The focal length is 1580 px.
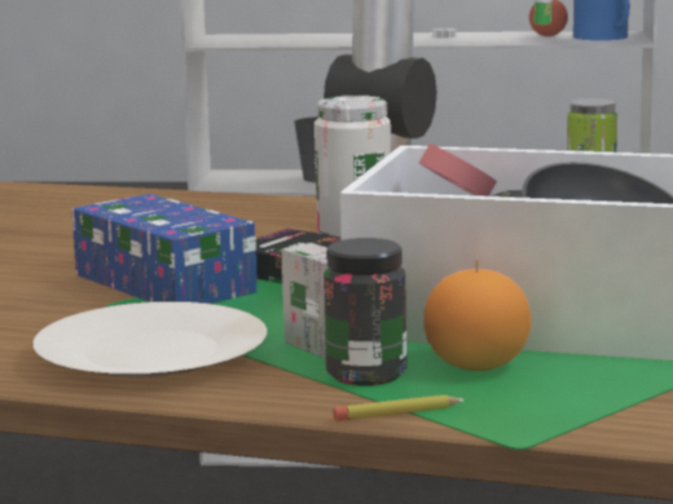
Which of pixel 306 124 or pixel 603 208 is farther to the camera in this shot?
pixel 306 124

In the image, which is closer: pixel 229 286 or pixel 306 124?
pixel 229 286

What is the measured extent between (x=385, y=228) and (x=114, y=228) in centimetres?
28.8

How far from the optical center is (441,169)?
1.333m

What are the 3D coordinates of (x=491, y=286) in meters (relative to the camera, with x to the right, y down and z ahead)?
(0.114, 0.025, 1.162)

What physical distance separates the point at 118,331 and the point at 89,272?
182mm

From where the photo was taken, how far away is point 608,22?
2510 mm

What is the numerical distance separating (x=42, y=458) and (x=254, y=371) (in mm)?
1643

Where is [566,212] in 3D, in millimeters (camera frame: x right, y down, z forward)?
(174, -30, 1199)

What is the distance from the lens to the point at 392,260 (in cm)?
114.3

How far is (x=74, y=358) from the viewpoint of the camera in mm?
1205

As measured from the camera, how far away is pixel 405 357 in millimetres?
1174

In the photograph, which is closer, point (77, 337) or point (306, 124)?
point (77, 337)

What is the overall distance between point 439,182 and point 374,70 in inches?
7.35

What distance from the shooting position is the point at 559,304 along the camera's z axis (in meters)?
1.219

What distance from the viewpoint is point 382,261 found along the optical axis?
1.137 metres

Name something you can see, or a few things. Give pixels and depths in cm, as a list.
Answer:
- plate [149,339]: 126.9 cm
- jar [365,312]: 114.1 cm

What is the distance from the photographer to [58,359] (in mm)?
1189
